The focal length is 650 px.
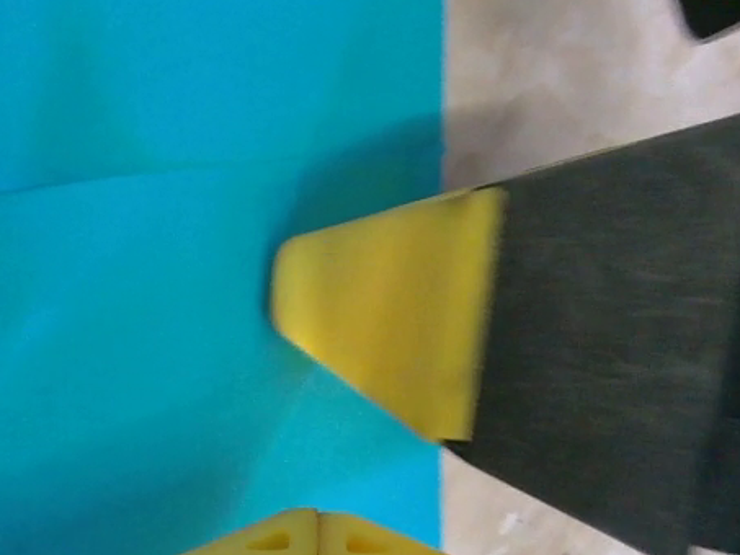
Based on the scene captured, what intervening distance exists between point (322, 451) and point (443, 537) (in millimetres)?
54

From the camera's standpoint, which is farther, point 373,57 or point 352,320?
point 373,57

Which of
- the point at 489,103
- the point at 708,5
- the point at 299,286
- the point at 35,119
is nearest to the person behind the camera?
the point at 35,119

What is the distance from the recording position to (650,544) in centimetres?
8.3

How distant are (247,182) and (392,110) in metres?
0.037

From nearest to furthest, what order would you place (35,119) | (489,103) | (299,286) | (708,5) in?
(35,119) → (299,286) → (708,5) → (489,103)

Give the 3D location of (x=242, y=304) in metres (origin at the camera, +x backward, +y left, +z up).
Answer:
(-0.104, 0.021, -0.004)

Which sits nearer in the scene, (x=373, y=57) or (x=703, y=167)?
(x=703, y=167)

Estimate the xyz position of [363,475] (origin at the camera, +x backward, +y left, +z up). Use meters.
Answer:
(-0.131, 0.001, -0.041)

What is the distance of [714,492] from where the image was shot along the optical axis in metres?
0.087

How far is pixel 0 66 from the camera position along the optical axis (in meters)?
0.074

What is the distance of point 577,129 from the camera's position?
178mm

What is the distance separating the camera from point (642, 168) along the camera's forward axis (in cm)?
8.0

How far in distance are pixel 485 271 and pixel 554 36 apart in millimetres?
105

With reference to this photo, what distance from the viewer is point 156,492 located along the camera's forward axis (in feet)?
0.314

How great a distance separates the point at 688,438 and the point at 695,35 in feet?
0.279

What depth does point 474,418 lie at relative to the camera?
0.274 ft

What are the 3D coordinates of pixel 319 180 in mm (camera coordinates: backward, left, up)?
(-113, 9, 17)

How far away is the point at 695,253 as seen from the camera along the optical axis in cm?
8.0

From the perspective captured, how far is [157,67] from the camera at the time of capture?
8.9cm

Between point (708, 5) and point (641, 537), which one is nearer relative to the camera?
point (641, 537)

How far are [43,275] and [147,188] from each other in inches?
0.75

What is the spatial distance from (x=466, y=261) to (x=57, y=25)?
59mm
